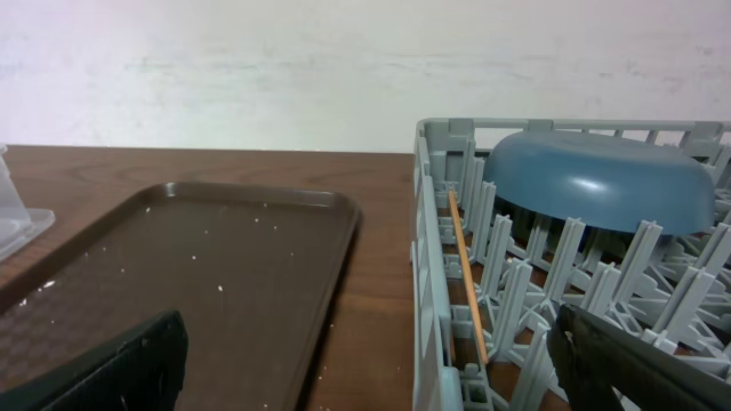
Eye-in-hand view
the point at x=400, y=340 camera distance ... 30 cm
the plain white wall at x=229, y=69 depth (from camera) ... 58 cm
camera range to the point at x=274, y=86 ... 58 cm
